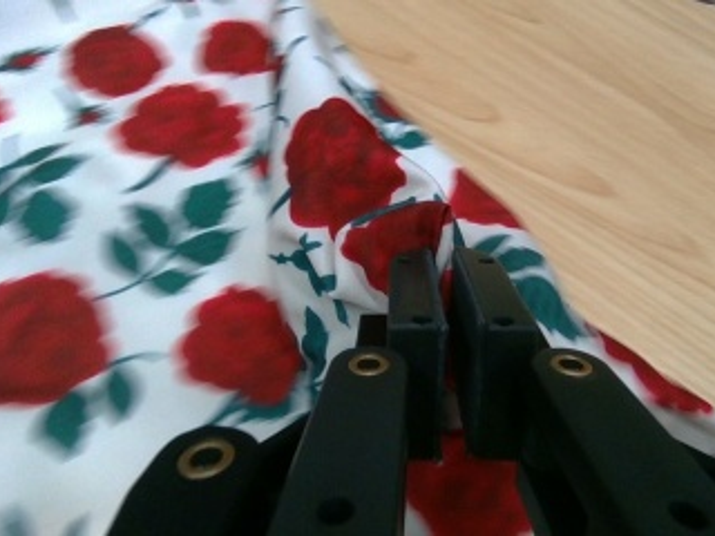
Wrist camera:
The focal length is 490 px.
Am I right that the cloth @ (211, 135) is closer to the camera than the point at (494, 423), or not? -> no
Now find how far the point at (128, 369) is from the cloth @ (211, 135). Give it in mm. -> about 86 millimetres
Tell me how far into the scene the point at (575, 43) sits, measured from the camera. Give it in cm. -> about 21 centimetres
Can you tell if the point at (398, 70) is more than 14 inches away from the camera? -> no
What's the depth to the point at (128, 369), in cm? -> about 11 centimetres
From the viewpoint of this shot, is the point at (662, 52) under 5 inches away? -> no
